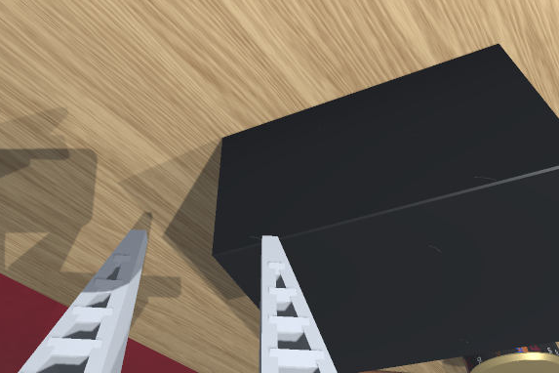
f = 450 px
- the box at pixel 407,213 left or right of hand: Right.
- forward distance from the jaw tips along the gripper's pointing direction to the can at pixel 516,360: 0.109 metres.
- fingertip plane to the box at pixel 407,213: 0.050 metres.
- tool tip to the spot at 116,215: 0.225 metres.
- sideways offset of the can at pixel 516,360 from fingertips: Right: 0.249 metres.
- distance from fingertips to the spot at 81,201: 0.225 metres.
